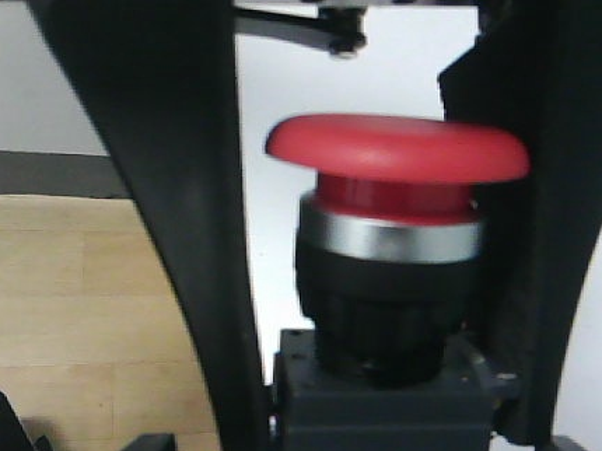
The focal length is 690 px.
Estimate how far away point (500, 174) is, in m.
0.094
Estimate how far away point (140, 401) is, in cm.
101.6
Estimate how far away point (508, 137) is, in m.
0.096
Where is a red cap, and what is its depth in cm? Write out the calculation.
Location: (408, 170)
Endpoints: (272, 155), (502, 180)
Size in pixels = sqrt((502 - 272)^2 + (180 - 155)^2) = 231 px
True size: about 3.2 cm
Distance = focal length * true size / size in pixels = 690 * 3.2 / 231 = 9.6 cm
